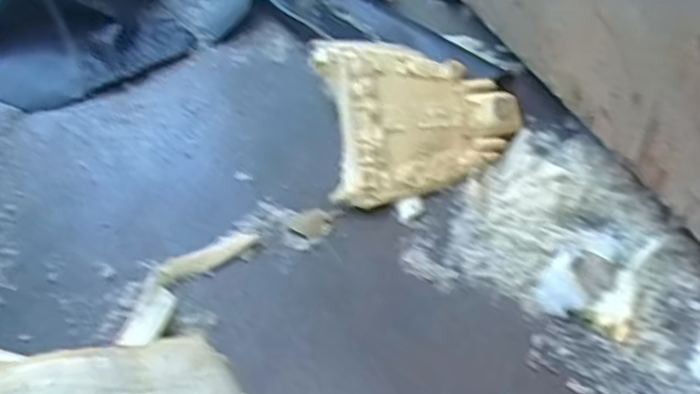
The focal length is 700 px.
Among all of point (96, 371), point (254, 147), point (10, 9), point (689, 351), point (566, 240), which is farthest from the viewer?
point (10, 9)

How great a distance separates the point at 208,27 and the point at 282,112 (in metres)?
0.154

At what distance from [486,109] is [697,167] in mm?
217

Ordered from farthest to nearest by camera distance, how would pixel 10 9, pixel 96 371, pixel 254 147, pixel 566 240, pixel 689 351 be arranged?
pixel 10 9 > pixel 254 147 > pixel 566 240 > pixel 689 351 > pixel 96 371

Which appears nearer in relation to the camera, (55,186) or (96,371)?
(96,371)

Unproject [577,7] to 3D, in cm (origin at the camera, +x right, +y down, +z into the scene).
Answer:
(19.3, -16.1, 59.8)

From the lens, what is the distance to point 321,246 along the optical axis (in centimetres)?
63.5

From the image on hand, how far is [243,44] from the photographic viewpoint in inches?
31.63

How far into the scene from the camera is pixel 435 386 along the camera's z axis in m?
0.554

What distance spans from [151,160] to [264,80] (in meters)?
0.154

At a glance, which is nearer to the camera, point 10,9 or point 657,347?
point 657,347

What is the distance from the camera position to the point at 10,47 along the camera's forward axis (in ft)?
2.589

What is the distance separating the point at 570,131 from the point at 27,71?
23.04 inches

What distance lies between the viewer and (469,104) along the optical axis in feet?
2.318

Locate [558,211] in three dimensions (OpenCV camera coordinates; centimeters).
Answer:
(19.1, 1.3, 64.8)

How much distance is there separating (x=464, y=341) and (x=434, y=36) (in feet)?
1.133

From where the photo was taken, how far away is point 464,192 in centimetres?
66.8

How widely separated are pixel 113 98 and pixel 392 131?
30.4 centimetres

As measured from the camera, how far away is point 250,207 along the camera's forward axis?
0.662 meters

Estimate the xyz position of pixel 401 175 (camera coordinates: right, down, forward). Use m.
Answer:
(0.049, -0.020, 0.667)

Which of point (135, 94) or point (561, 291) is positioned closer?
point (561, 291)

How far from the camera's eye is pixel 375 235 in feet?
2.118

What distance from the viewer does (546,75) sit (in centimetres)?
68.3
